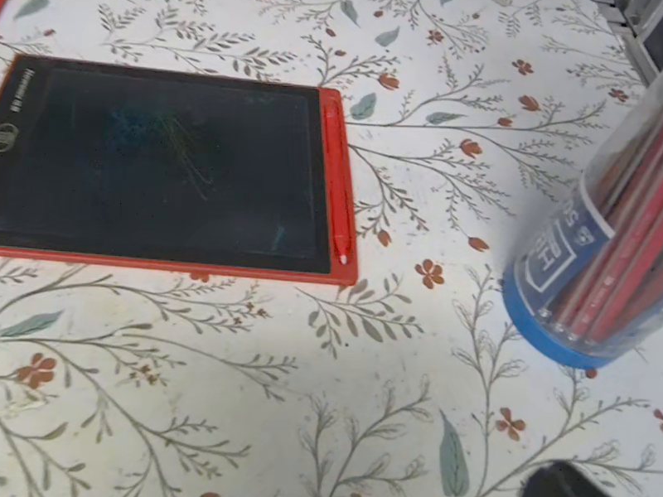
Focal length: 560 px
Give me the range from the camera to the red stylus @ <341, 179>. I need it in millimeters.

348 millimeters

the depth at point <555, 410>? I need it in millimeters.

305 millimeters

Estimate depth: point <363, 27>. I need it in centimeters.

44.4 centimeters

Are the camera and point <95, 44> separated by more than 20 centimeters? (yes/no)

Yes

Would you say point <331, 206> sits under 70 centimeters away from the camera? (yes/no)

Yes

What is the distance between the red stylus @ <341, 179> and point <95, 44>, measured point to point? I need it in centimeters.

19.7 centimeters

